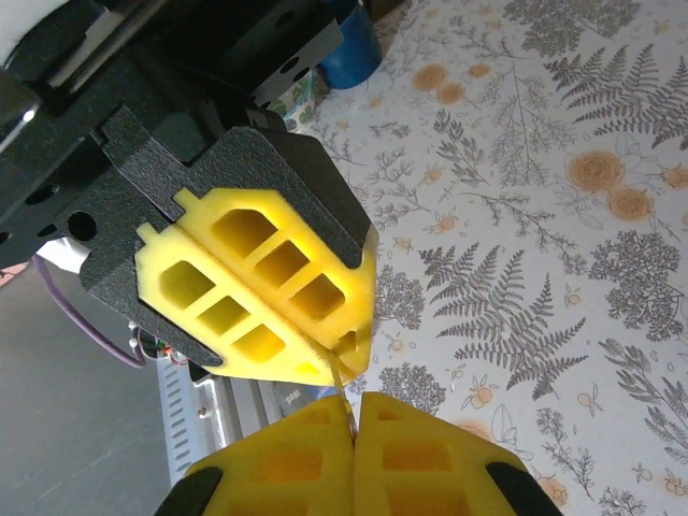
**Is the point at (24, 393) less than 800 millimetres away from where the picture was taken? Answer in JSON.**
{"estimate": true}

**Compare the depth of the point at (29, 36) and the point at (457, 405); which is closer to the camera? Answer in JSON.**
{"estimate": "point at (29, 36)"}

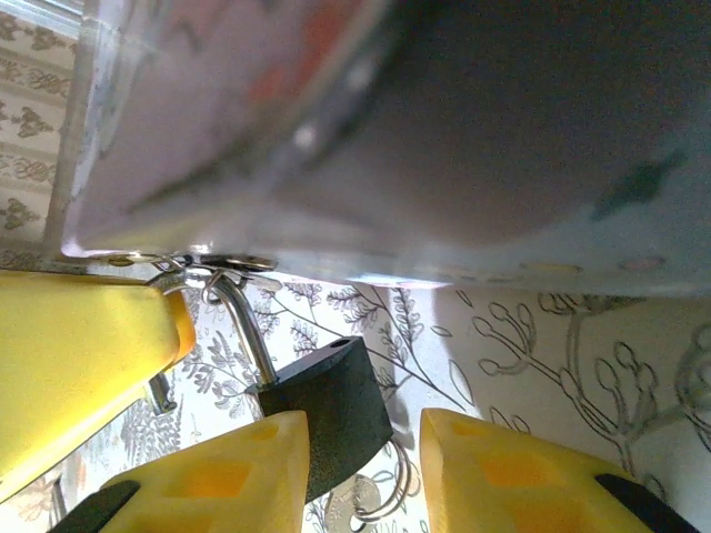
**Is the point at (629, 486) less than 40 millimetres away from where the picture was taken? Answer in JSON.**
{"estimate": false}

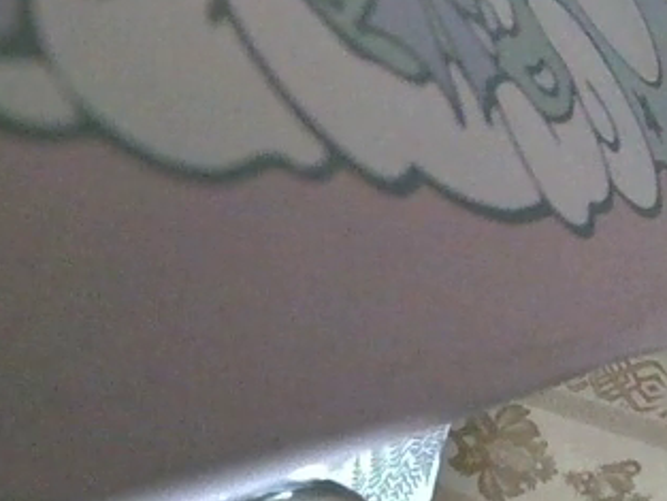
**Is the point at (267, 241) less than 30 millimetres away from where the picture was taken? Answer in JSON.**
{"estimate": false}

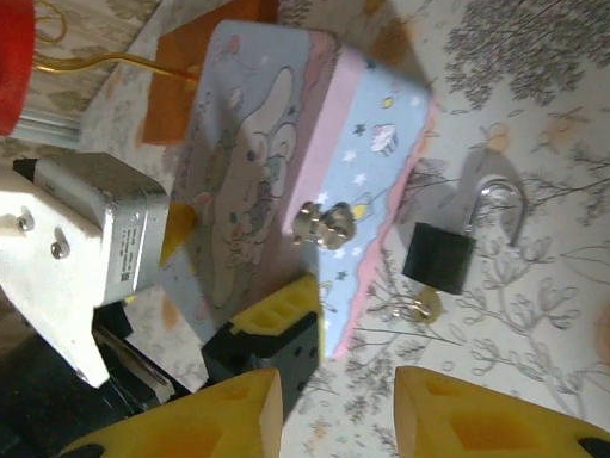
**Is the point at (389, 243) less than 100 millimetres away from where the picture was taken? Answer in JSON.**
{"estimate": false}

